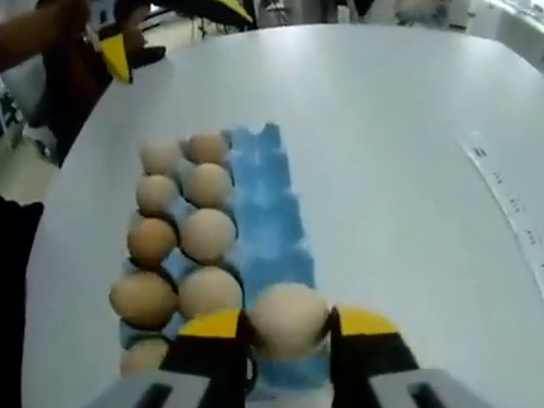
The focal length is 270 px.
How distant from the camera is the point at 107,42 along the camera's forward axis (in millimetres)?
144

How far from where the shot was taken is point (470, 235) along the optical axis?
19.4cm

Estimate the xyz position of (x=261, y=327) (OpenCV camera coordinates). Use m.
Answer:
(-0.005, 0.049, 0.098)

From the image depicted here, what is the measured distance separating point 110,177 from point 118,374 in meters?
0.229

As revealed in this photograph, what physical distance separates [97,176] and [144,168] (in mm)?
122

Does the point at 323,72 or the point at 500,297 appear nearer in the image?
the point at 500,297

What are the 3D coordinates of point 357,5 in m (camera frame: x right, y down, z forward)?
(0.678, -1.604, 1.629)

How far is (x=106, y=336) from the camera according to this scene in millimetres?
174

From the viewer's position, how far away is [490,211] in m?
0.204

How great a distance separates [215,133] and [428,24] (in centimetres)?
212.2

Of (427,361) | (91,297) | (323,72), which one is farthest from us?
(323,72)

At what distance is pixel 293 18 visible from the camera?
218.3 cm

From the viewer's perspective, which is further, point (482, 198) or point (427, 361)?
point (482, 198)

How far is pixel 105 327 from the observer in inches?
7.05

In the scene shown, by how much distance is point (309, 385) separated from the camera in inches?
5.07

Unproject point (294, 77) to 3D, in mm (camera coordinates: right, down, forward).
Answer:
(33, -193, 374)

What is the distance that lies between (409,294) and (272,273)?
10.7 centimetres

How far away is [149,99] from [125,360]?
1.310 ft

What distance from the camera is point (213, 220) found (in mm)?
179

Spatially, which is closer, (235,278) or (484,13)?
(235,278)

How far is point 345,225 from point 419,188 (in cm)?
8.9

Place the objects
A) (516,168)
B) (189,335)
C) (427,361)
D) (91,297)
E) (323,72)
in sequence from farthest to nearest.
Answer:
1. (323,72)
2. (516,168)
3. (91,297)
4. (427,361)
5. (189,335)

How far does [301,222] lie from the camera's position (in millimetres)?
196
